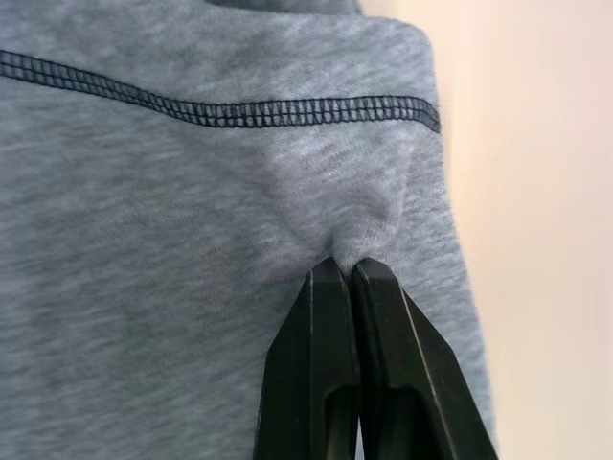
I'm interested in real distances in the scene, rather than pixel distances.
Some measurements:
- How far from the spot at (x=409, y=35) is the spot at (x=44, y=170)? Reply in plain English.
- Roughly 97 millimetres in a straight line.
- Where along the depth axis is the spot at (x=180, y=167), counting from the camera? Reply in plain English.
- The spot at (x=180, y=167) sits about 92 millimetres away.
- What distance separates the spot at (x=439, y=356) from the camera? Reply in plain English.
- The depth is 63 millimetres.
